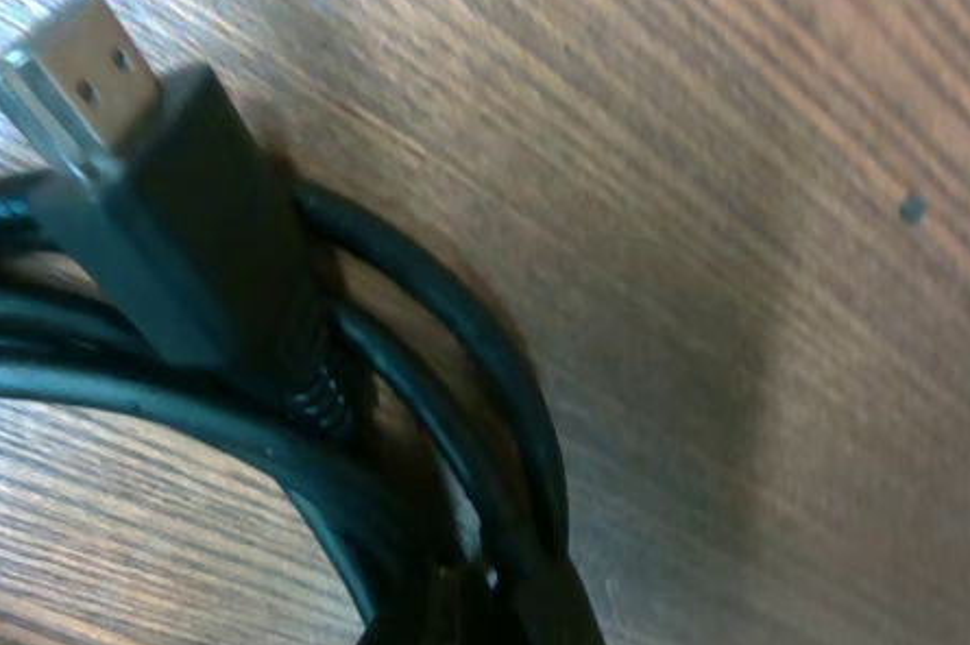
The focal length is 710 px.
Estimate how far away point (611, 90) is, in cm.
8.9
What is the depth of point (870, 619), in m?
0.137
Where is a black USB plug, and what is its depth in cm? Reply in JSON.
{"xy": [190, 242], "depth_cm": 6.1}
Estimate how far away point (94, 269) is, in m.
0.061
